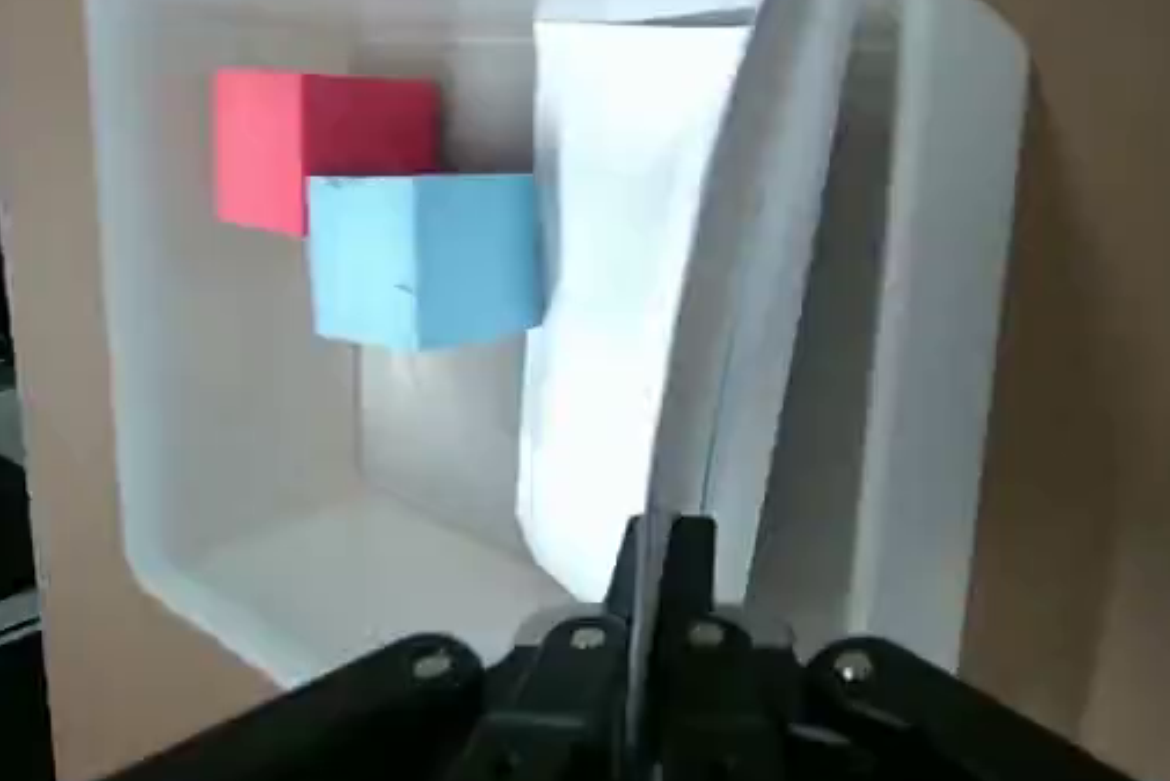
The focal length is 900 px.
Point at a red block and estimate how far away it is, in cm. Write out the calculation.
Position in the image: (318, 144)
Opposite edges: (218, 152), (441, 152)
Apparent span = 441 - 218 = 223 px
Actual span ≈ 8.5 cm
Distance from the camera = focal length * actual span / apparent span = 900 * 8.5 / 223 = 34.3 cm
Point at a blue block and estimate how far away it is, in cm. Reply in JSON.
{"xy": [429, 260], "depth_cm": 30.2}
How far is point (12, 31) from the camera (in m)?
0.607
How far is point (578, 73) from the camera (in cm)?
32.7
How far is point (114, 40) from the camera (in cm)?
32.8
